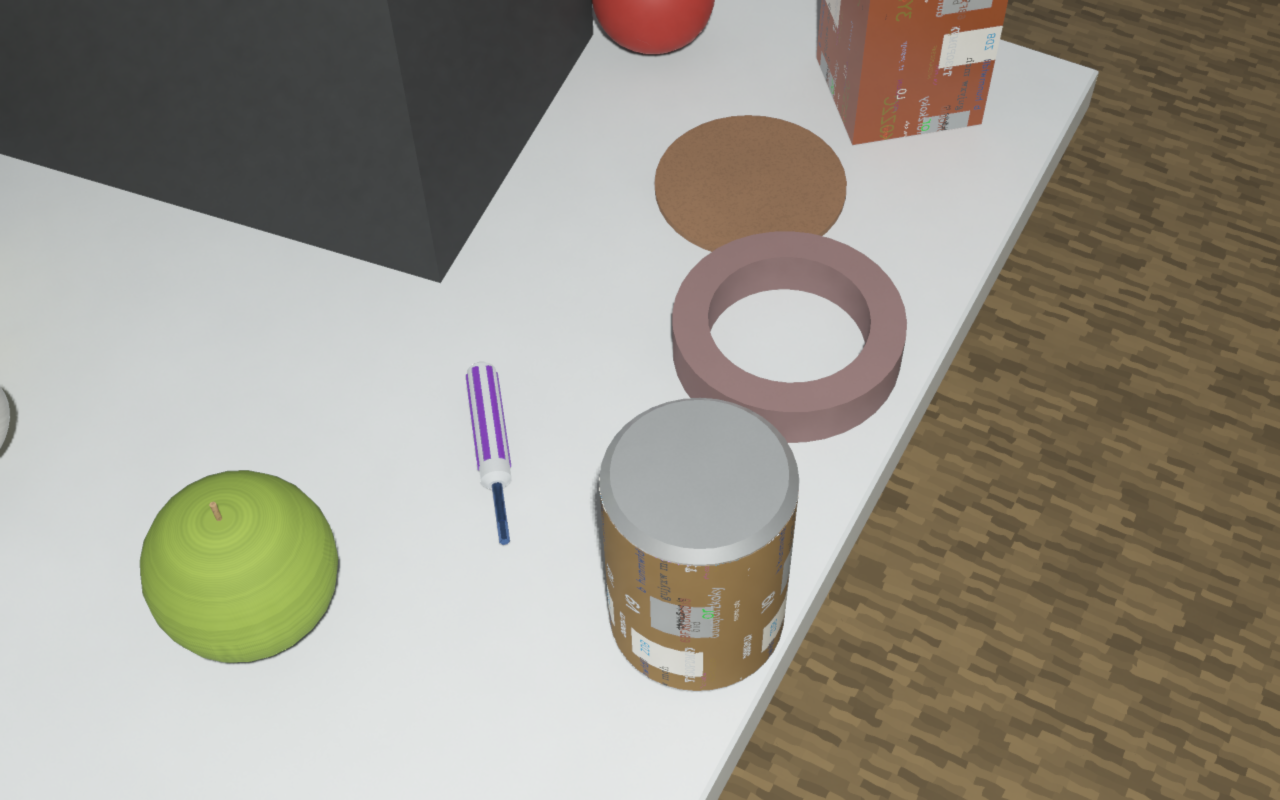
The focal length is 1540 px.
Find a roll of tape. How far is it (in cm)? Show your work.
Location: (799, 272)
Opposite edges: (682, 281), (896, 380)
Size in pixels = sqrt((896 - 682)**2 + (380 - 281)**2) = 236 px
Physical size ~ 11.2 cm
Distance = focal length * physical size / size in pixels = 1540 * 11.2 / 236 = 73.1 cm
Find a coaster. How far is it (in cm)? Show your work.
Location: (748, 181)
Opposite edges: (655, 193), (842, 166)
Size in pixels = sqrt((842 - 655)**2 + (193 - 166)**2) = 189 px
Physical size ~ 9.9 cm
Distance = focal length * physical size / size in pixels = 1540 * 9.9 / 189 = 80.7 cm
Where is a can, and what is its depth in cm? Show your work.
Location: (698, 541)
Opposite edges: (604, 545), (792, 545)
Size in pixels = 792 - 604 = 188 px
Physical size ~ 7.0 cm
Distance = focal length * physical size / size in pixels = 1540 * 7.0 / 188 = 57.3 cm
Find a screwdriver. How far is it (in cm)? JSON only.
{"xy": [490, 437], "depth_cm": 69.6}
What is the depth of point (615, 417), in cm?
71.9
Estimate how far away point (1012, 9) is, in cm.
226.3
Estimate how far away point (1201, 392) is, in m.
1.84
